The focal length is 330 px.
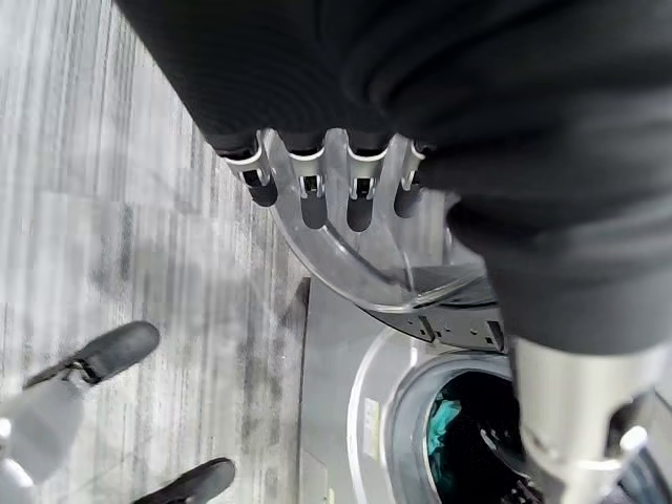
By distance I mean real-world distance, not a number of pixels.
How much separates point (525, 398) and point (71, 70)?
2.434 ft

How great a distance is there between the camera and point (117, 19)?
566mm

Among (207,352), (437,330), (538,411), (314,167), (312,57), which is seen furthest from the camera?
(207,352)

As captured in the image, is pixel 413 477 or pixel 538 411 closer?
pixel 538 411

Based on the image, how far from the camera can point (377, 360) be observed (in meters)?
0.538

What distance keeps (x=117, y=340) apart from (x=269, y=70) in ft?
2.037

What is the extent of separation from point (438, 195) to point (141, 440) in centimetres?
63.0

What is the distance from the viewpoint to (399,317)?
437mm

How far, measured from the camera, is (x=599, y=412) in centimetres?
8.2

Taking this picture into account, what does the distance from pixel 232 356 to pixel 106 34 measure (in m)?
0.615

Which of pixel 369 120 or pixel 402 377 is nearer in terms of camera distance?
pixel 369 120

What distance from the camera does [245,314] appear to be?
2.263 ft

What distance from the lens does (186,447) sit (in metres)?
0.613

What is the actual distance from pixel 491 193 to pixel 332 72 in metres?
0.040

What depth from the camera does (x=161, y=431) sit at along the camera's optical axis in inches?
23.29

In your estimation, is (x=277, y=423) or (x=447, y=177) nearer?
(x=447, y=177)

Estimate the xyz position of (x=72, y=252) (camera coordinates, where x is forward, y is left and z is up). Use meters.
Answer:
(0.524, 0.430, 0.030)

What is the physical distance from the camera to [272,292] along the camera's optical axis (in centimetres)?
72.9

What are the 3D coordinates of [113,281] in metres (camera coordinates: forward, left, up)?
(0.558, 0.387, -0.018)

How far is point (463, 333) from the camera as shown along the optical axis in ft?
1.248

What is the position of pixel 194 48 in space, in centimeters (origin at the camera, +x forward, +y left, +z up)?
(6.6, 3.0, 4.4)

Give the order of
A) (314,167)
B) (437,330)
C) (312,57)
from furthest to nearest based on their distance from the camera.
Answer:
1. (437,330)
2. (314,167)
3. (312,57)

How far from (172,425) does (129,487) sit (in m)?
0.111
